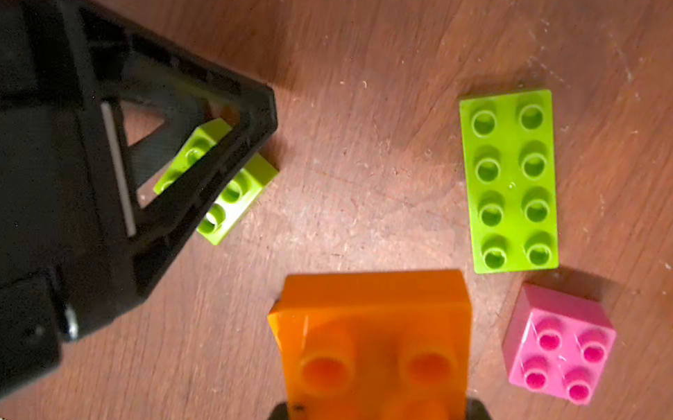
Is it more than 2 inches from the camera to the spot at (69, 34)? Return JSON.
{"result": true}

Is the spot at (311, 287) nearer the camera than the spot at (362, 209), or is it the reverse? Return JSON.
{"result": "spot at (311, 287)"}

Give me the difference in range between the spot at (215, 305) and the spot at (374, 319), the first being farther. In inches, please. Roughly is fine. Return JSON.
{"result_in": 6}

